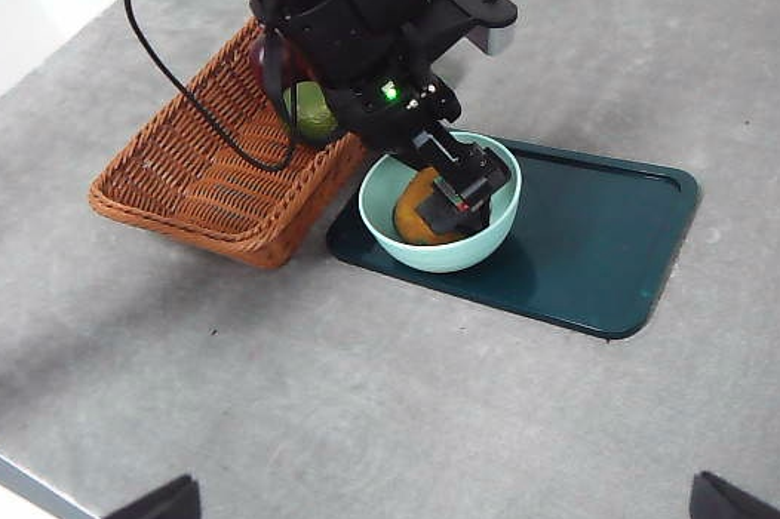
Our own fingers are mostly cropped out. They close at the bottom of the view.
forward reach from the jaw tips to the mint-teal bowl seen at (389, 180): 16.1 inches
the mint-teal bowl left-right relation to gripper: left
